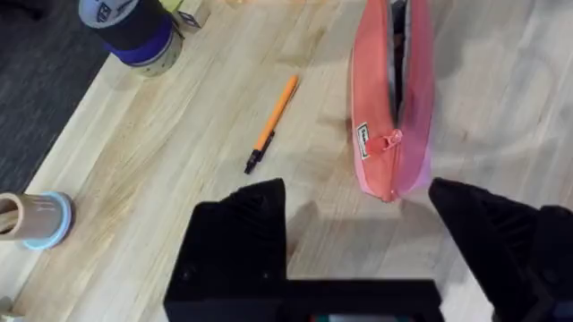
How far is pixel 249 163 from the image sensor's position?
1.347 ft

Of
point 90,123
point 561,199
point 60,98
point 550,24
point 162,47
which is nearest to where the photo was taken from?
point 561,199

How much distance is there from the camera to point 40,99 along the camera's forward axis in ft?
5.237

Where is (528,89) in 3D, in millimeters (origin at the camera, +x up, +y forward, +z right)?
(84, 369, 277)

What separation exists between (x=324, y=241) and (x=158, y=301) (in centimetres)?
21.7

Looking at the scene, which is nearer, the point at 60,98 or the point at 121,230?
the point at 121,230

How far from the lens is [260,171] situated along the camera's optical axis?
414 millimetres

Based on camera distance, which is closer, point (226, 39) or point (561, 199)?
point (561, 199)

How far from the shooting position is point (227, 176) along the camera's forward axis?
16.62 inches

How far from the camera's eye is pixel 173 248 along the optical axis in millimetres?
413

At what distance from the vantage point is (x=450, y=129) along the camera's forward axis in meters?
0.376

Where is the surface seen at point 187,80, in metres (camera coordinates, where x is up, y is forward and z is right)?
(0.122, 0.475, -0.140)

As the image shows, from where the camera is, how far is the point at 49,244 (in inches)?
17.23

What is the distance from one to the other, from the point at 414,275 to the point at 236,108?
0.298 meters

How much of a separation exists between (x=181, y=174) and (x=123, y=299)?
0.171 metres

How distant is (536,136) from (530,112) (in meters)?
0.029

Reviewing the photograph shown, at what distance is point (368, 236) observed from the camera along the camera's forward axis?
36.5cm

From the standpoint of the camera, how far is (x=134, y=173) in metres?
0.454

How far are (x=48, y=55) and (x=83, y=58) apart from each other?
0.752 feet

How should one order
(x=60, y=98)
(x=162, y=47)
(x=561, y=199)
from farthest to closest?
(x=60, y=98) → (x=162, y=47) → (x=561, y=199)

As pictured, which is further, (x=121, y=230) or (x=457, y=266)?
(x=121, y=230)

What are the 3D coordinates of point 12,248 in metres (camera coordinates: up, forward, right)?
(-0.120, 0.466, -0.388)

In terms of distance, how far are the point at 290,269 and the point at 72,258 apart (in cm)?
30.0
